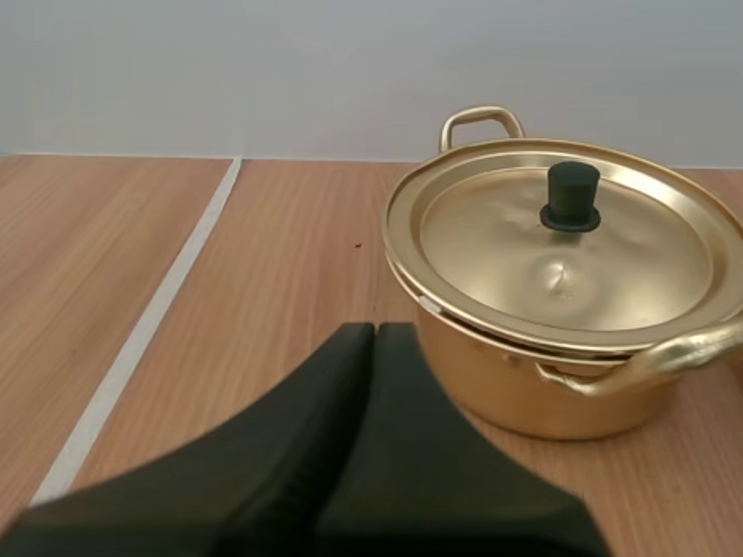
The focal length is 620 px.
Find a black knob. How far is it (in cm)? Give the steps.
Location: (568, 212)
Edges: (570, 161), (570, 231)
Size in pixels = 231 - 161 = 70 px
Real size ≈ 3.2 cm
Depth = focal length * real size / size in pixels = 620 * 3.2 / 70 = 28.3 cm
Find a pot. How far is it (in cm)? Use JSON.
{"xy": [576, 276], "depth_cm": 25.7}
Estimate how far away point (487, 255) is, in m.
0.270
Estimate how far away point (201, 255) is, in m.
0.384
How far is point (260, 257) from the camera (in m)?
0.384
